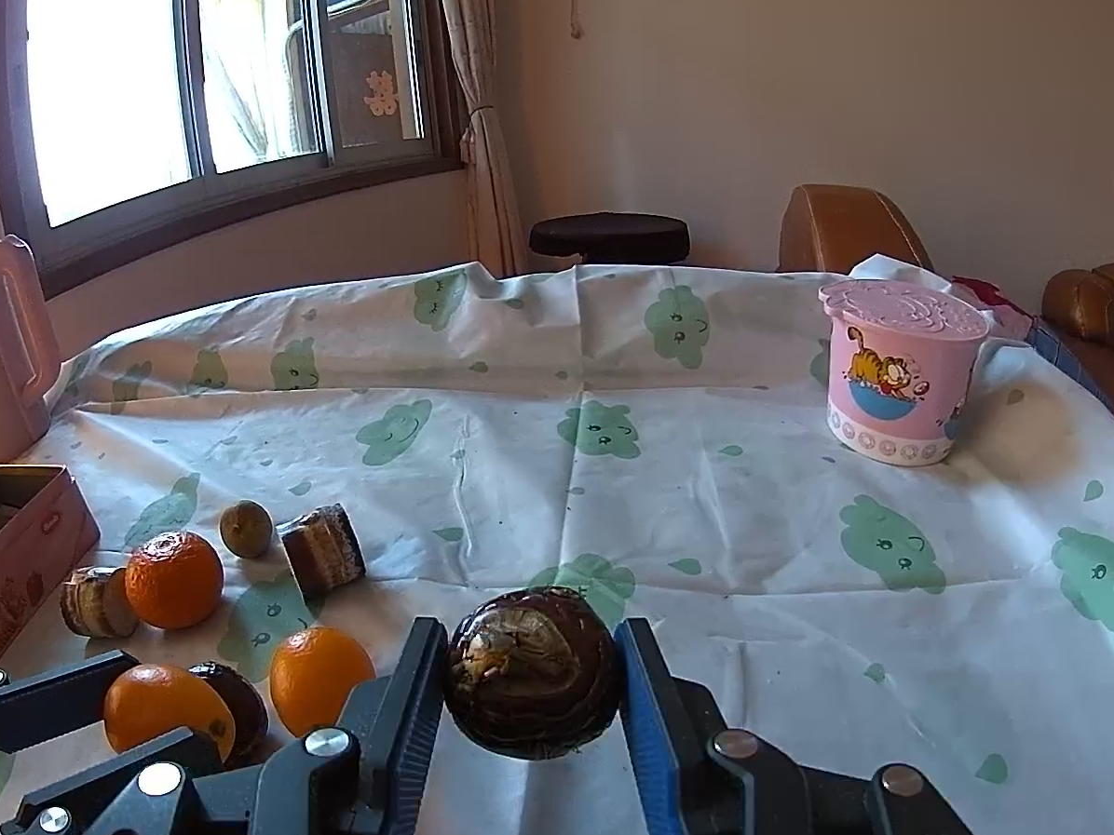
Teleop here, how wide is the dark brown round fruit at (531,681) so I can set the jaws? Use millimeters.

It measures about 35 mm.

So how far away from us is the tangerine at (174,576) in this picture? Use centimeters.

I'd say 20.1 cm.

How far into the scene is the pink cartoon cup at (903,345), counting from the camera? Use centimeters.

Around 23.6 cm.

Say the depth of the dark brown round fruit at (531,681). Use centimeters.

The depth is 10.0 cm.

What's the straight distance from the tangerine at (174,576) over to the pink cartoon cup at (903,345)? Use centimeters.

Approximately 35.2 cm.

